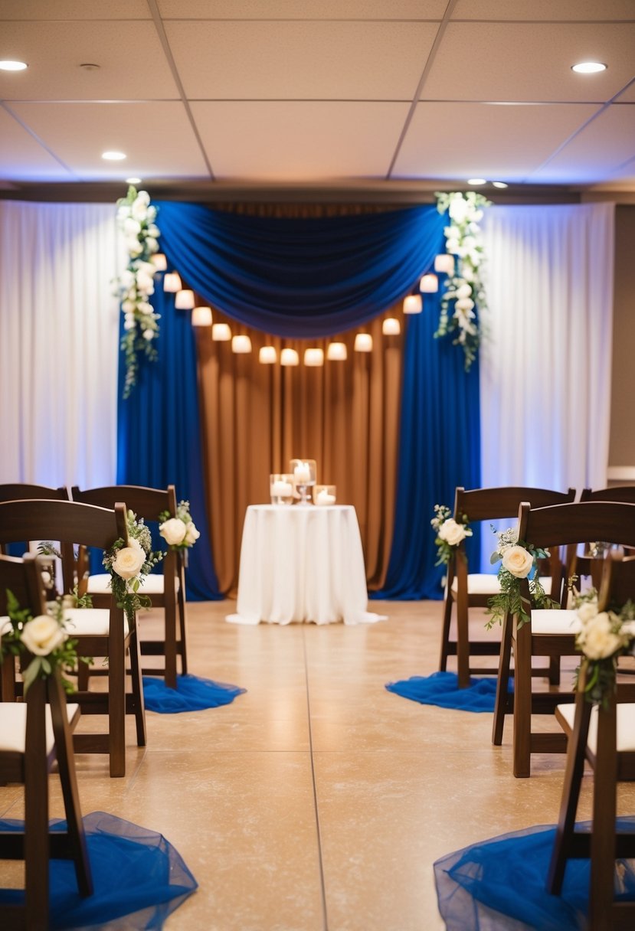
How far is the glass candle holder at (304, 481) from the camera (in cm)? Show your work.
Opposite edges: (302, 459), (304, 505)
Actual size: about 31.7 cm
Size in pixels = sqrt((304 - 302)^2 + (505 - 459)^2) = 46 px
Focal length: about 980 px
Depth = focal length * actual size / size in pixels = 980 * 31.7 / 46 = 675.3 cm
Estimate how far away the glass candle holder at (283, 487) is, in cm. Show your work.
Opposite edges: (281, 474), (281, 504)
Actual size: about 21.1 cm
Size in pixels = 504 - 474 = 30 px
Depth = focal length * actual size / size in pixels = 980 * 21.1 / 30 = 689.3 cm
